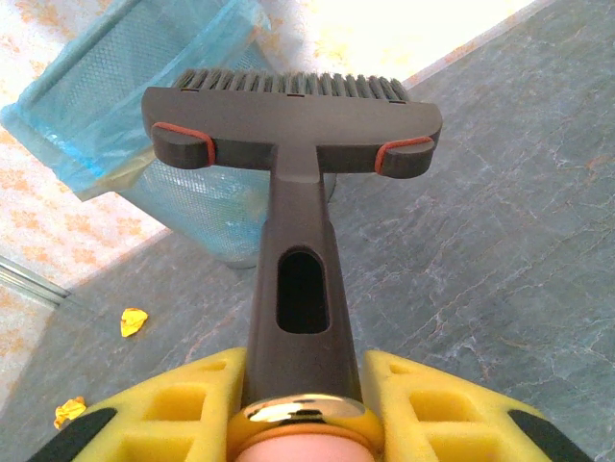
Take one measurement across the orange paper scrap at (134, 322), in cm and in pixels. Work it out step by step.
Real size ≈ 3.6 cm
Endpoints: (134, 308), (134, 333)
Size in the image = 333 − 308 = 25 px
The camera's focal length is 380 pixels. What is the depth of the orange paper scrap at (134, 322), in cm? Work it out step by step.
Depth = focal length × real size ÷ size in the image = 380 × 3.6 ÷ 25 = 54.7 cm
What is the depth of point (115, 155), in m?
0.33
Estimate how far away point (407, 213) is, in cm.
37.9
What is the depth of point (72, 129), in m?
0.31
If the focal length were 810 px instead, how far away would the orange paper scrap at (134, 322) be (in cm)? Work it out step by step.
Depth = focal length × real size ÷ size in the image = 810 × 3.6 ÷ 25 = 116.6 cm
